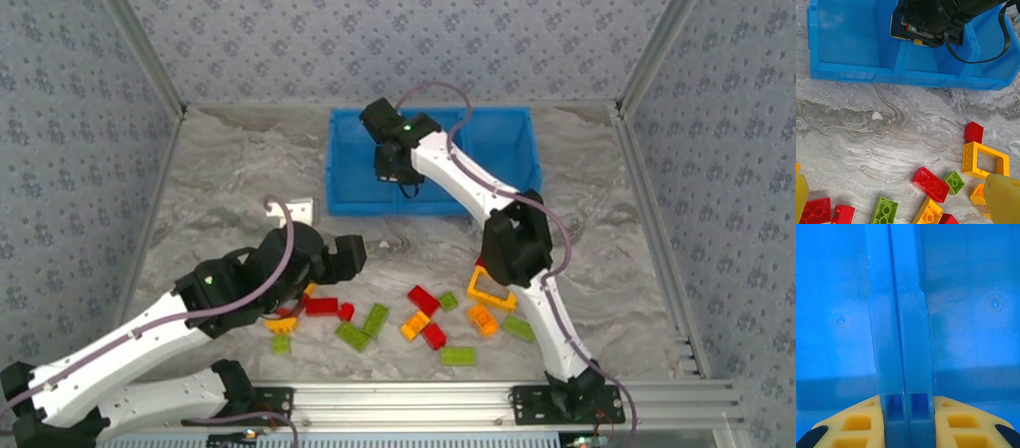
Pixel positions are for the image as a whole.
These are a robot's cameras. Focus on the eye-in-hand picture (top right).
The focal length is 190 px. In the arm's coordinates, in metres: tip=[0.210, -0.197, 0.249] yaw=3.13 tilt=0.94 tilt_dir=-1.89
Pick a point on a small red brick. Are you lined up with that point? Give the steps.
Small red brick: pixel (973, 132)
Going straight down, the gripper lands at: (838, 195)
Error right in the picture ≈ 0.269 m
Error up in the picture ≈ 0.130 m
Picture right, in the arm's axes = (cos(yaw), sin(yaw)) = (cos(3.13), sin(3.13)) = (-1.000, 0.012)
Picture up, in the arm's axes = (-sin(yaw), cos(yaw)) = (-0.012, -1.000)
Move = error right × picture right + error up × picture up = 0.269 × (-1.000, 0.012) + 0.130 × (-0.012, -1.000) = (-0.271, -0.127) m
Goal = tip + move = (0.210, -0.197) + (-0.271, -0.127) = (-0.061, -0.324) m
Distance to move = √((-0.271)² + (-0.127)²) = 0.299 m
Lined up (within 0.02 m)? 0.299 ≥ 0.02, so no
